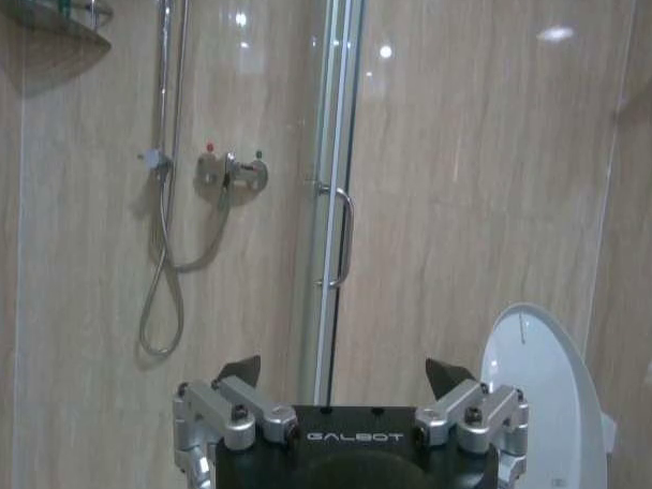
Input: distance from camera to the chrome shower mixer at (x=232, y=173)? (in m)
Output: 0.999 metres
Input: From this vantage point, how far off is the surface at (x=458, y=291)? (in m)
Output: 1.179 metres
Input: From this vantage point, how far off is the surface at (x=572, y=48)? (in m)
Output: 1.265 metres
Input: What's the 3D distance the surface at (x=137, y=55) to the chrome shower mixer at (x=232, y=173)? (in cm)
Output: 35.7 centimetres
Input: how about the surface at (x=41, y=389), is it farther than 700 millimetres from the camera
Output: yes
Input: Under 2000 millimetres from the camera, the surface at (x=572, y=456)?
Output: yes
